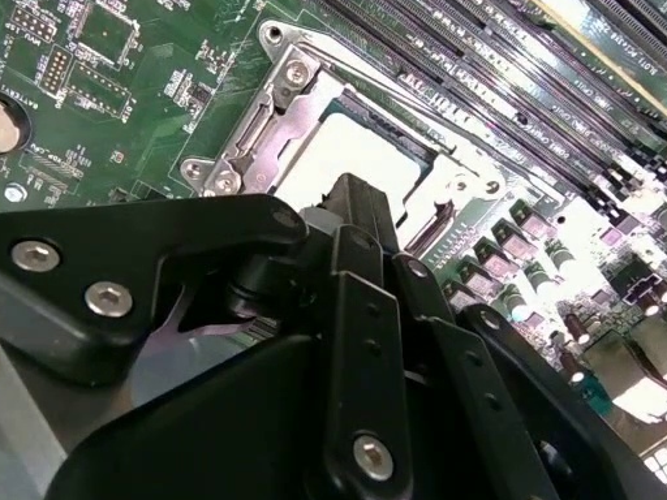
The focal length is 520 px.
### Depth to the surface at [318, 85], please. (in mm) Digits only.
165

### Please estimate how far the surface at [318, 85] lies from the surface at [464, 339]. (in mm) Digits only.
101

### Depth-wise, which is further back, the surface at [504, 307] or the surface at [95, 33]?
surface at [504, 307]

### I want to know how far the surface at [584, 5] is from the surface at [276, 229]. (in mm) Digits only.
125

